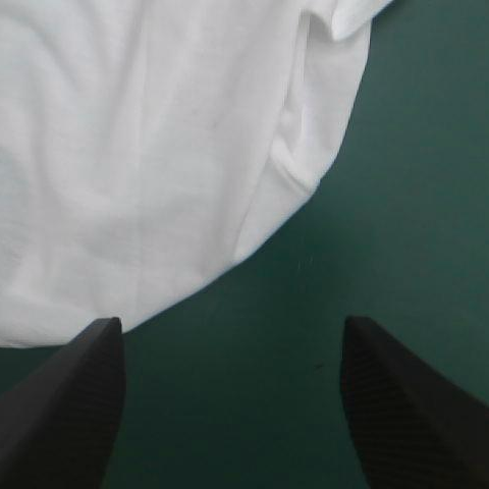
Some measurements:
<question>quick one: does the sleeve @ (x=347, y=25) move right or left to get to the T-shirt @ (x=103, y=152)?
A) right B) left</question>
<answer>B) left</answer>
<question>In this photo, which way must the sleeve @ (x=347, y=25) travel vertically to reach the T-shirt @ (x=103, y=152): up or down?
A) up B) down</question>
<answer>B) down</answer>
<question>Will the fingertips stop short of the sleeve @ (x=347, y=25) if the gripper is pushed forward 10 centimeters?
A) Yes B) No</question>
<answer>A) Yes</answer>
